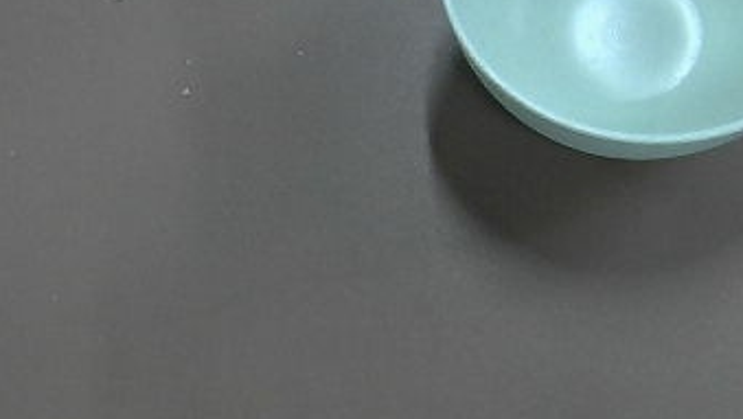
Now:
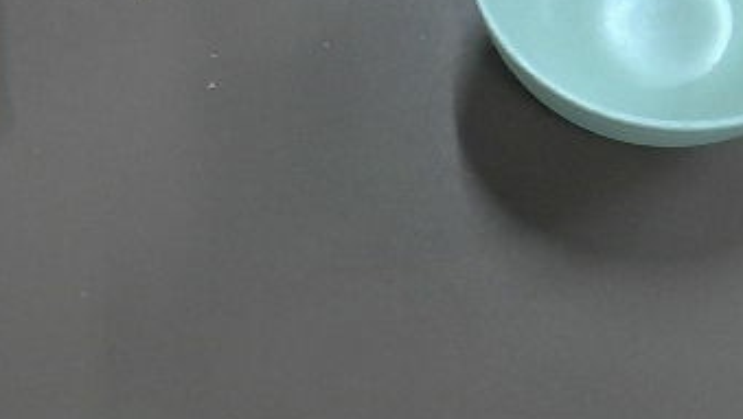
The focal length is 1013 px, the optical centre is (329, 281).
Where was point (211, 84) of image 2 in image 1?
[186, 90]
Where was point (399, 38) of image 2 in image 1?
[373, 47]
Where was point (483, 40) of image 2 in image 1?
[454, 51]
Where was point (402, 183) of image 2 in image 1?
[373, 191]
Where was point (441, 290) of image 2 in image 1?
[410, 298]
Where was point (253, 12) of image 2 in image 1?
[228, 18]
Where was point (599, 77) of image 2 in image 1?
[569, 89]
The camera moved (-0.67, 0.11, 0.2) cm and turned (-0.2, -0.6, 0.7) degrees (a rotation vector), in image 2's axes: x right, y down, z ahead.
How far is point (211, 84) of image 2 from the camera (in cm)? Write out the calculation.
Match in image 1: (186, 90)
Lens distortion: small
With the camera's turn undone = (186, 90) rotated by (0.2, 0.6, -0.7) degrees = (194, 88)
Parallax in x = 194 − 211 = -17 px
Pixels from centre = 194 − 329 = -135 px
Depth = (focal length × move right − pixels from centre × move ahead) / parallax = (1013 × (-0.67) − (-135) × 0.2) / (-17) = (-678.71 − (-27)) / (-17) = -651.71 / (-17) = 38.3 cm
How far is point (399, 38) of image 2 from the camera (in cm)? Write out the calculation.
Match in image 1: (373, 47)
Lens distortion: small
With the camera's turn undone = (373, 47) rotated by (0.2, 0.6, -0.7) degrees = (381, 43)
Parallax in x = 381 − 399 = -18 px
Pixels from centre = 381 − 329 = 52 px
Depth = (focal length × move right − pixels from centre × move ahead) / parallax = (1013 × (-0.67) − 52 × 0.2) / (-18) = (-678.71 − 10.4) / (-18) = -689.11 / (-18) = 38.3 cm
